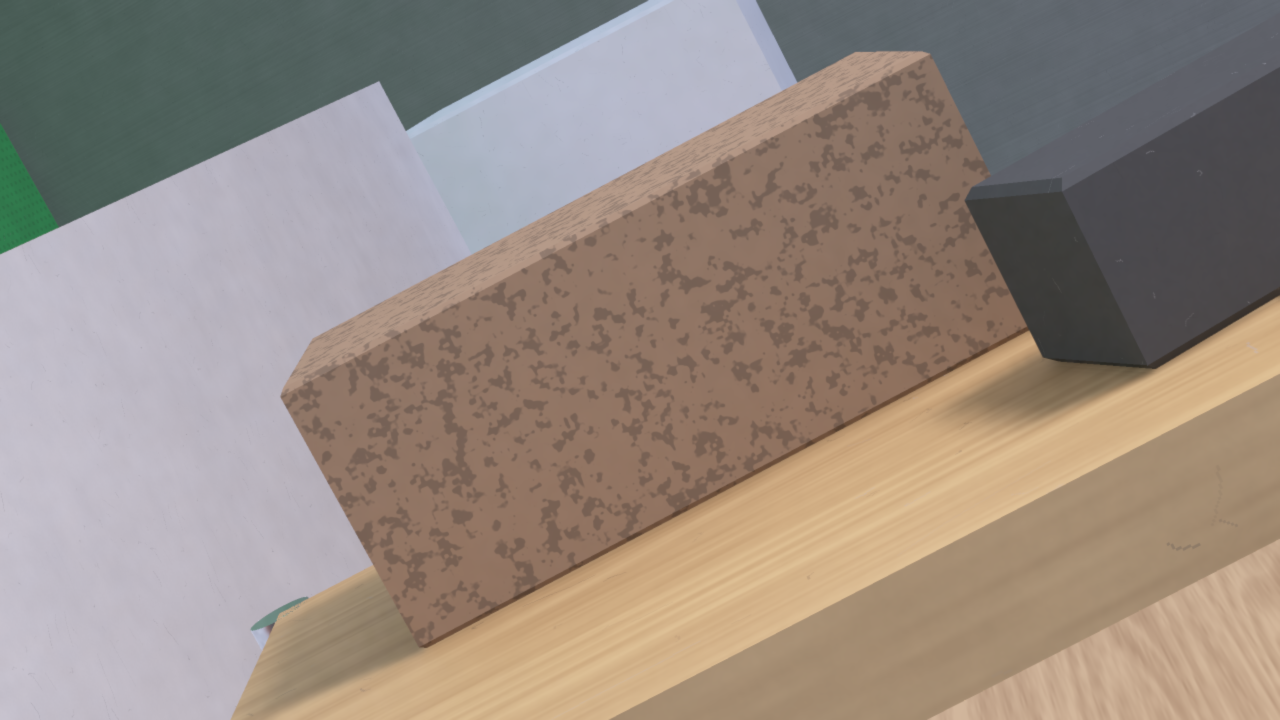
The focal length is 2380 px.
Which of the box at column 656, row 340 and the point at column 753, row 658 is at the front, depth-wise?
The point at column 753, row 658.
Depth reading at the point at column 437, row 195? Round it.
2.03 m.
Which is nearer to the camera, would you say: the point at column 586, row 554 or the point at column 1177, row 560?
The point at column 1177, row 560.
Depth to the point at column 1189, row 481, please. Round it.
0.25 m.
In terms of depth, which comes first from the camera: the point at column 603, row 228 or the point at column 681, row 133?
The point at column 603, row 228.
